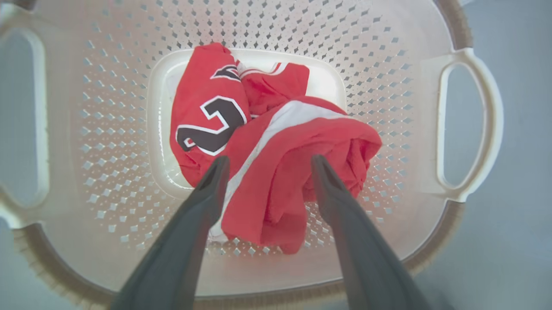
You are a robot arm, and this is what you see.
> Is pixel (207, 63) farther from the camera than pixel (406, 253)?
Yep
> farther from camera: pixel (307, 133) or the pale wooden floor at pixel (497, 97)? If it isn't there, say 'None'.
None
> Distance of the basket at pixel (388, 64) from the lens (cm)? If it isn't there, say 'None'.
22.5cm
